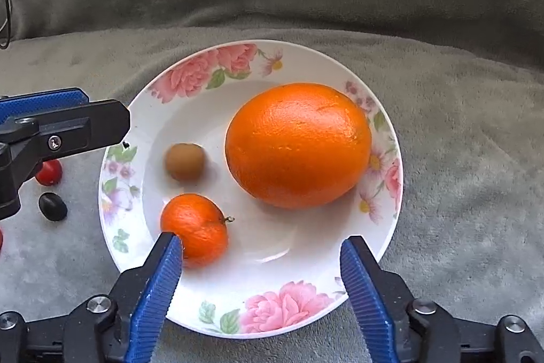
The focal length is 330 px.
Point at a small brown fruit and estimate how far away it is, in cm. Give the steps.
Pixel: (183, 158)
Opposite edges: (184, 143), (184, 182)
Size in the image = 182 - 143 = 39 px
True size ≈ 2.4 cm
Distance = focal length × true size / size in the image = 330 × 2.4 / 39 = 20.3 cm
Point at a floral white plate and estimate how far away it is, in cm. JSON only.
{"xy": [276, 278], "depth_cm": 17.1}
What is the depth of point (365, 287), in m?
0.089
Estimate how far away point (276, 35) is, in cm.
24.3
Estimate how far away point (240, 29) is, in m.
0.267
